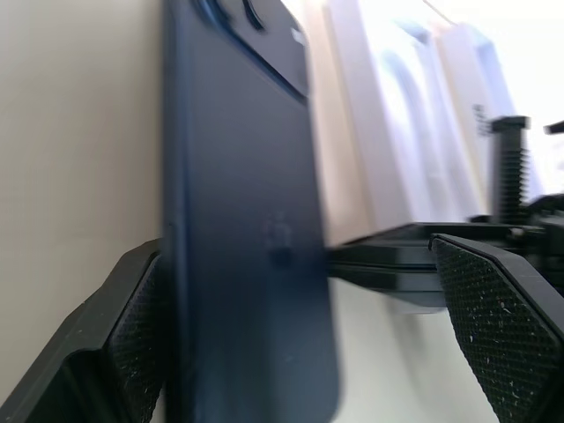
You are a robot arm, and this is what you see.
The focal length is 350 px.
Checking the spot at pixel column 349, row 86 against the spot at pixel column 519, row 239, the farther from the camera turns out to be the spot at pixel column 349, row 86.
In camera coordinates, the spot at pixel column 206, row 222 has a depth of 3 in.
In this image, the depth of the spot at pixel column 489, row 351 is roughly 3 in.
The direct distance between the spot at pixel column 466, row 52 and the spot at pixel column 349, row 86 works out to 7 in.
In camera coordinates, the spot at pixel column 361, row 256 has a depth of 5 in.
